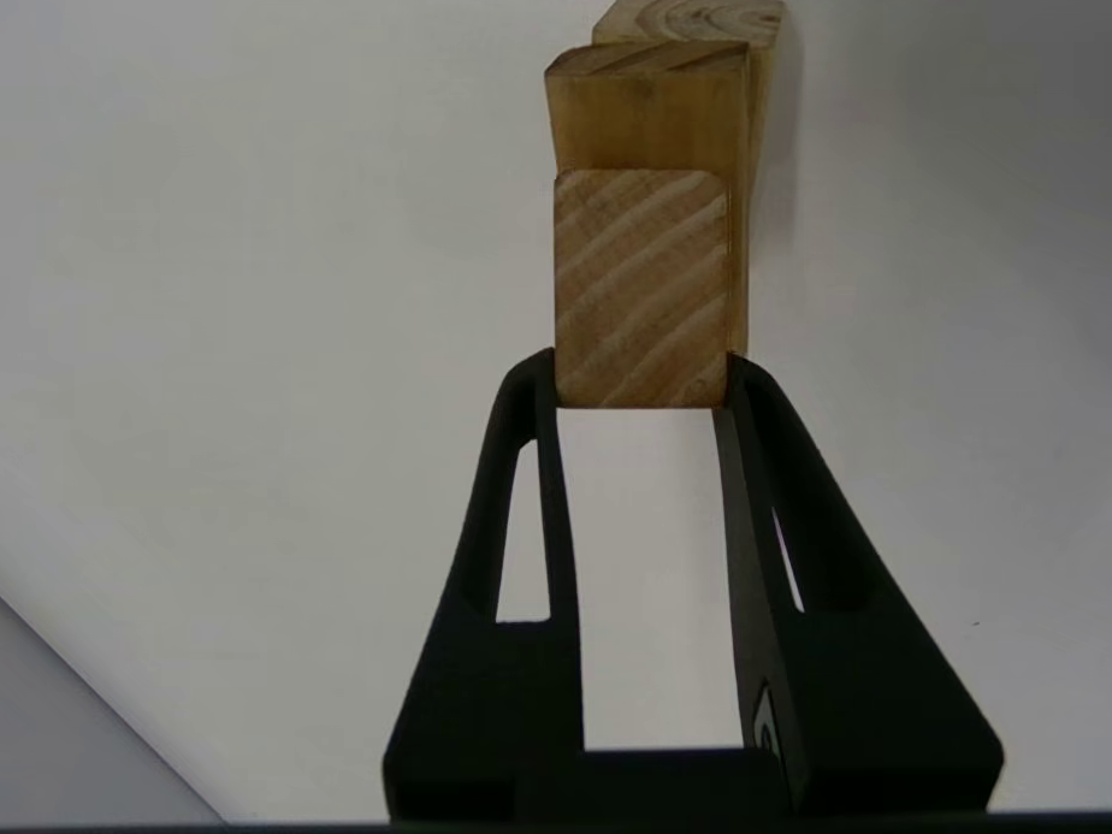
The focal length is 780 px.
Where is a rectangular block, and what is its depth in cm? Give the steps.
Location: (642, 230)
Endpoints: (644, 170), (644, 407)
Size in pixels = 407 − 170 = 237 px
True size ≈ 3.2 cm
Depth = focal length × true size ÷ size in pixels = 780 × 3.2 ÷ 237 = 10.5 cm
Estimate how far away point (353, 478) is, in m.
0.26
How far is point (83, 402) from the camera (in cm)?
27.2
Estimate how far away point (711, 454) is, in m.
0.22
